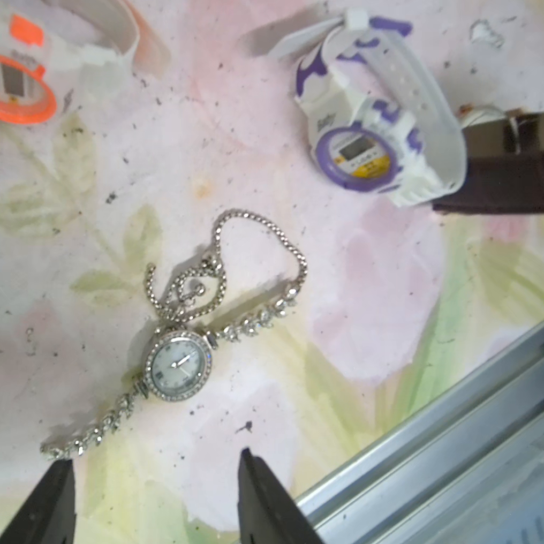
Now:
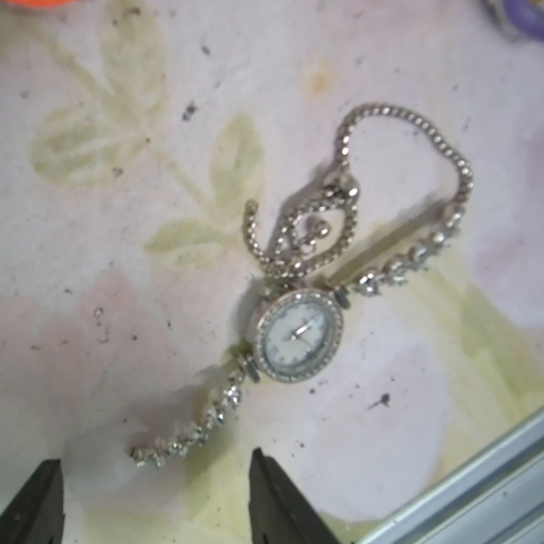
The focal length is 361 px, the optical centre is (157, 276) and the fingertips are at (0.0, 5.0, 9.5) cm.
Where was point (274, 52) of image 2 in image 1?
[172, 168]
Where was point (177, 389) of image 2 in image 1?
[85, 399]
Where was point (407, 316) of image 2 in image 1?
[264, 361]
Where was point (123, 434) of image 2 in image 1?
[37, 432]
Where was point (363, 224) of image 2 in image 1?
[231, 289]
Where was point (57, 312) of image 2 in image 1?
out of view
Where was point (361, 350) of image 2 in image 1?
[230, 384]
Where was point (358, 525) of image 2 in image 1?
[227, 534]
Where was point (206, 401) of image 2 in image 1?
[106, 411]
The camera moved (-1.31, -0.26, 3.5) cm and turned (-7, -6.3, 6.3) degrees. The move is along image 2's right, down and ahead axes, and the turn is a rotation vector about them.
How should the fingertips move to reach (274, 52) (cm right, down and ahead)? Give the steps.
Match in image 1: (172, 168)
Lens distortion: small
Without the rotation = (172, 168) rotated by (7, 6.3, -6.3) degrees = (199, 113)
Parallax in x = 199 - 274 = -75 px
Pixels from centre = 199 - 157 = 42 px
Depth = (focal length * move right - pixels from centre * move ahead) / parallax = (361 * (-1.31) - 42 * 3.5) / (-75) = (-472.91 - 147) / (-75) = -619.91 / (-75) = 8.3 cm
Right of the camera ≈ 2.7 cm
Down from the camera ≈ -4.8 cm
Offset = (right, down, depth) - fingertips = (2.7, -4.8, 8.3) - (0.0, 5.0, 9.5) = (2.7, -9.8, -1.2) cm
Is that point where the fingertips would close? no
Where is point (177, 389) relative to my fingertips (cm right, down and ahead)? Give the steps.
Match in image 1: (85, 399)
Lens distortion: small
Without the rotation = (85, 399) rotated by (7, 6.3, -6.3) degrees = (138, 355)
Parallax in x = 138 - 177 = -39 px
Pixels from centre = 138 - 157 = -19 px
Depth = (focal length * move right - pixels from centre * move ahead) / parallax = (361 * (-1.31) - (-19) * 3.5) / (-39) = (-472.91 - (-66.5)) / (-39) = -406.41 / (-39) = 10.4 cm
Right of the camera ≈ 0.6 cm
Down from the camera ≈ 3.0 cm
Offset = (right, down, depth) - fingertips = (0.6, 3.0, 10.4) - (0.0, 5.0, 9.5) = (0.6, -2.0, 0.9) cm
Is that point where the fingertips would close? no
